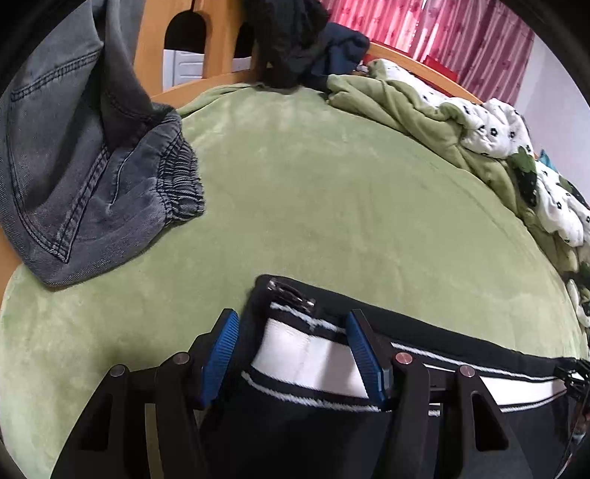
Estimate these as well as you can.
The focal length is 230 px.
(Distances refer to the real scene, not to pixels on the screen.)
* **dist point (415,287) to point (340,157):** 22.7 cm.
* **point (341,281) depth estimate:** 18.5 cm.
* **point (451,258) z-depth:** 24.2 cm.
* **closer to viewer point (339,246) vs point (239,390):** Point (239,390).
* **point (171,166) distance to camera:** 21.9 cm.
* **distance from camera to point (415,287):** 19.7 cm.
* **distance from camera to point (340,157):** 33.8 cm.
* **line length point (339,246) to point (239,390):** 15.0 cm.
